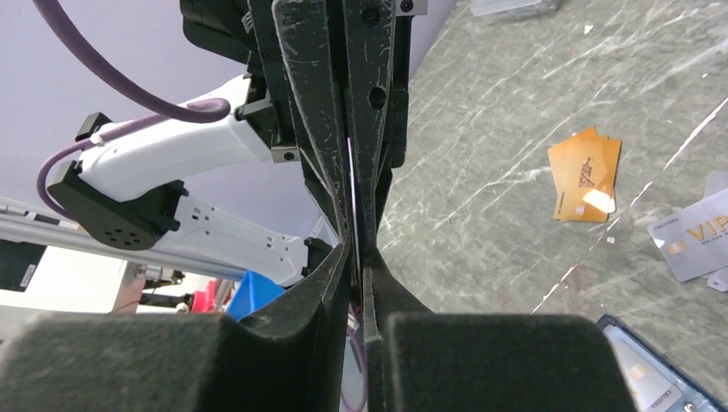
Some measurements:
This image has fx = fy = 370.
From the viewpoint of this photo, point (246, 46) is 0.247 m away.
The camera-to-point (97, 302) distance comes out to 0.905 m.
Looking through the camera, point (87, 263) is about 0.921 m away.
